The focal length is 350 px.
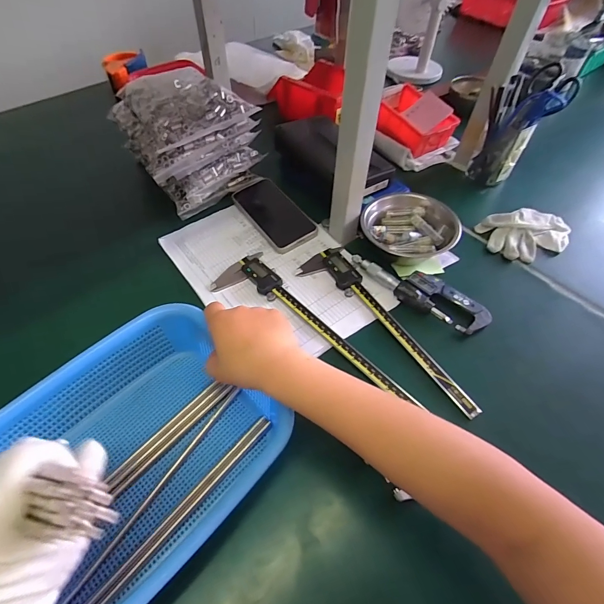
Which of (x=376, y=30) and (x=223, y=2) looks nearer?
(x=376, y=30)

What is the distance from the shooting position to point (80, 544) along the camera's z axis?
0.218 m

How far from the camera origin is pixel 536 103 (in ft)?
1.690

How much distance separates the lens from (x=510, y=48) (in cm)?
49.7

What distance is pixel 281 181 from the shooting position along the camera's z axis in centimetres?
66.1

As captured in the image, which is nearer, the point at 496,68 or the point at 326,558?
the point at 326,558

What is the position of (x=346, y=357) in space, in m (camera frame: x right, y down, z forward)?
(0.052, 0.066, 0.417)

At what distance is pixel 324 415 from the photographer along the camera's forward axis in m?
0.280

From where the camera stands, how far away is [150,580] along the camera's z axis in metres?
0.246

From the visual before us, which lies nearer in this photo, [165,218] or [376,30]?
[376,30]

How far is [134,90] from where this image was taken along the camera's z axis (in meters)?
0.545

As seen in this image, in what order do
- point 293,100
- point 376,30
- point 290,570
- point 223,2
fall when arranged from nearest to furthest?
1. point 290,570
2. point 376,30
3. point 293,100
4. point 223,2

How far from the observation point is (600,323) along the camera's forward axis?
457 mm

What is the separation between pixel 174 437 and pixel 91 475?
12.7cm

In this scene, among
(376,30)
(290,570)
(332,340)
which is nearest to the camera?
(290,570)

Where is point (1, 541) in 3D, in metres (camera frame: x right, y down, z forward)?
(-0.173, 0.138, 0.190)

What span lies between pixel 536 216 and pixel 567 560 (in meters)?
0.472

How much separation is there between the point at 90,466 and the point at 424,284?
0.414m

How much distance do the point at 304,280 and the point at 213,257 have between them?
14.0 cm

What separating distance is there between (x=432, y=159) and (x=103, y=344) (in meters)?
0.603

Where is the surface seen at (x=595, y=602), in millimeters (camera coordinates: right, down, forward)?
(154, 158, 187)

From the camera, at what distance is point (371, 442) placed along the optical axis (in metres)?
0.265

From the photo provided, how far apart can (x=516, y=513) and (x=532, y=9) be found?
566mm
